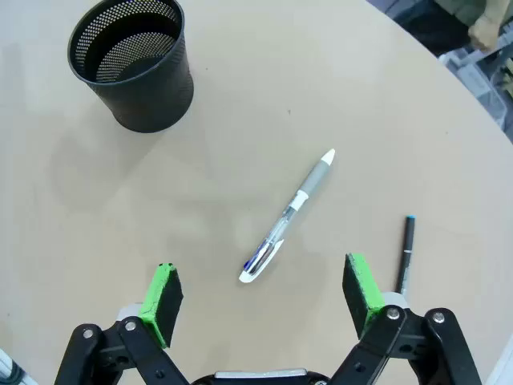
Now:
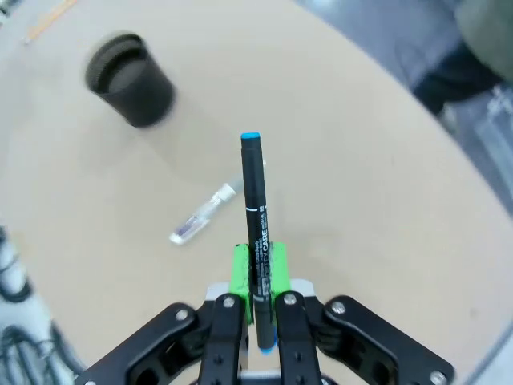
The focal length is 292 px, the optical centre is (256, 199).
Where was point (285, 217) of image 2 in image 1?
[368, 215]
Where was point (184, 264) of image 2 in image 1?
[262, 305]
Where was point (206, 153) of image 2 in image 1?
[256, 153]
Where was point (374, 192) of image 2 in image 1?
[439, 169]
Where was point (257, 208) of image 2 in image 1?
moved
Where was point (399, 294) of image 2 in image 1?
[471, 265]
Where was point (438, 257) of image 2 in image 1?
[491, 221]
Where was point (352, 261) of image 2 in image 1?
[433, 244]
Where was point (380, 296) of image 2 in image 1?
[458, 271]
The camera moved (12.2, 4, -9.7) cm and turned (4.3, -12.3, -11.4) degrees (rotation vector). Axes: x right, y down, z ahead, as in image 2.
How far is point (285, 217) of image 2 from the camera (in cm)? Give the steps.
Same point in image 1: (368, 215)
Lens distortion: too large to triangulate
Estimated depth ≈ 33.3 cm
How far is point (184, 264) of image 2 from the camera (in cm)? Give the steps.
Same point in image 1: (262, 305)
Lens distortion: small
Without the rotation = (262, 305) rotated by (-4.3, 12.3, 11.4) degrees = (302, 338)
Shift in x = 302 - 184 = 118 px
Pixels from centre = 302 - 256 = 46 px
Depth = (focal length · move right - pixels from centre · move ahead) / shift = (292 · 12.2 - 46 · (-9.7)) / 118 = (3562.4 - (-446.2)) / 118 = 4008.6 / 118 = 34.0 cm
